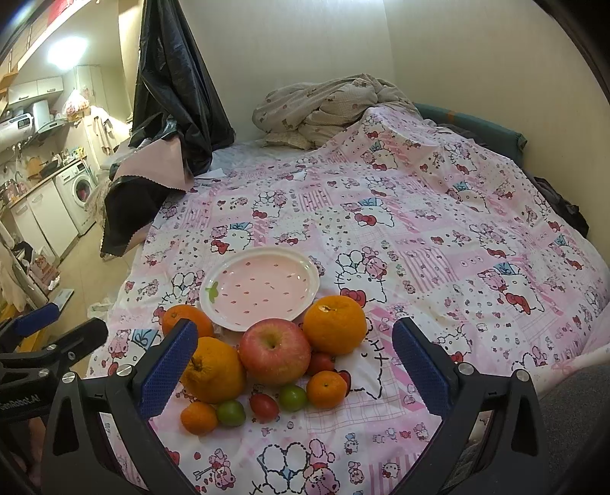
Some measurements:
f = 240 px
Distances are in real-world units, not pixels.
The direct distance between point x=382, y=433 and point x=146, y=288 works out to 0.472 m.
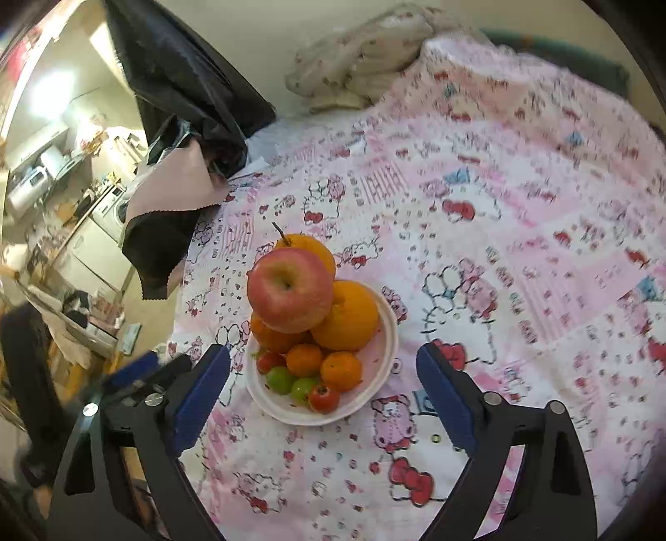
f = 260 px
The direct distance between point x=291, y=472 and point x=248, y=396 works out to 0.119 m.
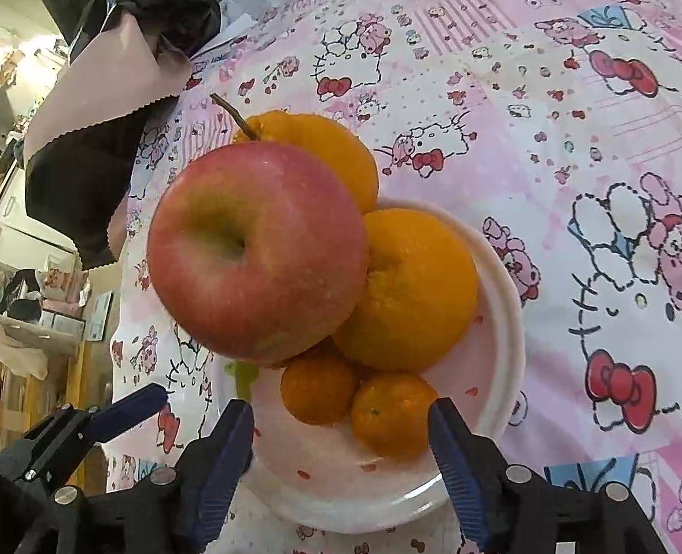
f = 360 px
The direct distance between point x=434, y=342 and point x=564, y=223 works out to 0.107 m.
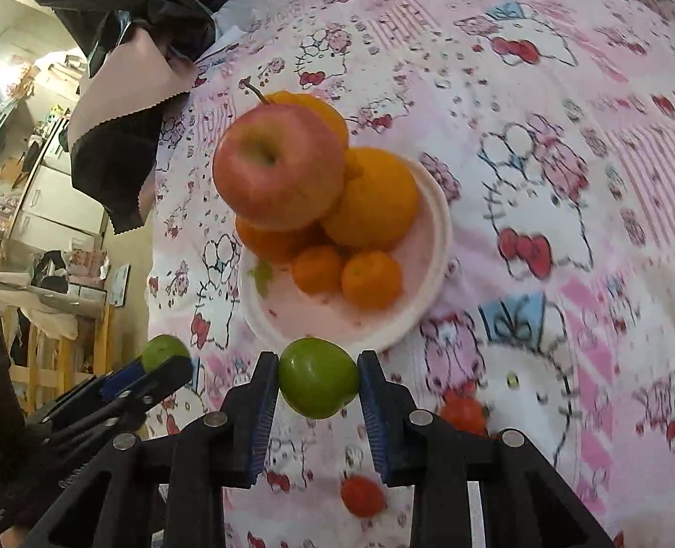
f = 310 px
The direct distance between point x=100, y=414 and point x=171, y=128 works out to 0.549 m.
